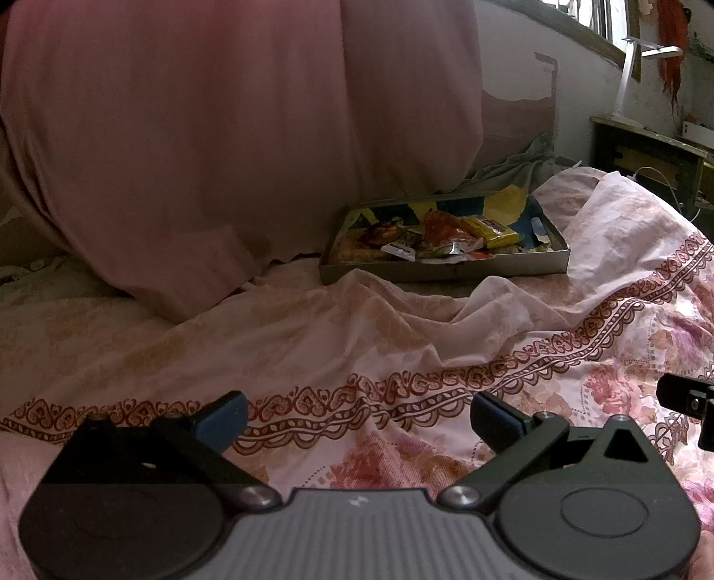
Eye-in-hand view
I need the actual distance from the spot at (264, 347) to the spot at (153, 244), not the on-screen one. Use cm. Leave out the unit.
24.9
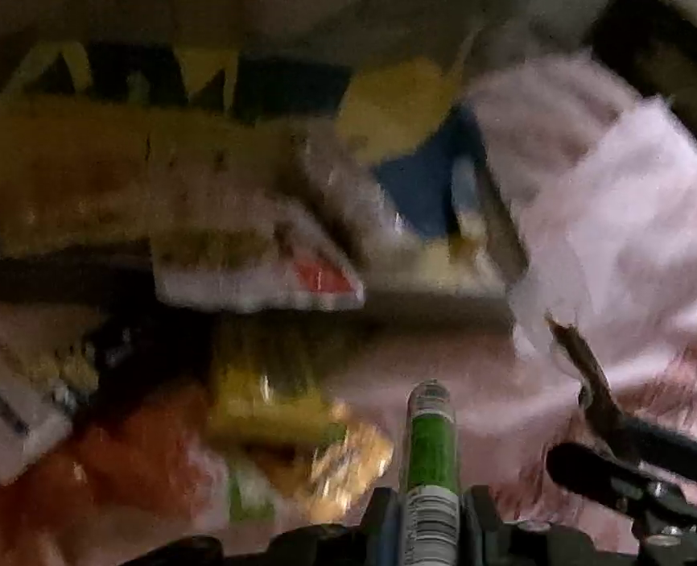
I need the actual distance from the spot at (30, 541) to the spot at (16, 359), not the on-screen one. Use cm. Leave out the unit.
6.9
